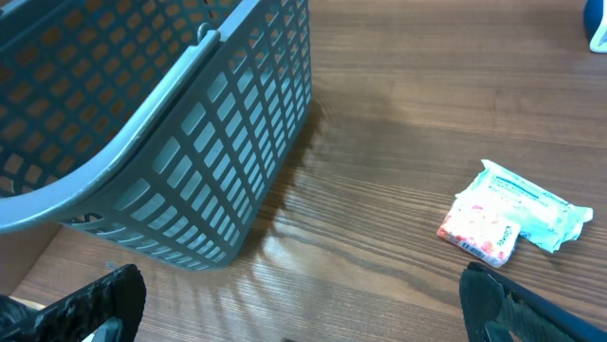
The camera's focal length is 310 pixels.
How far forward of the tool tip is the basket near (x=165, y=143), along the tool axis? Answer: approx. 12.7 centimetres
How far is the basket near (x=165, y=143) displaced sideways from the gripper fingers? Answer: 9.5 centimetres left
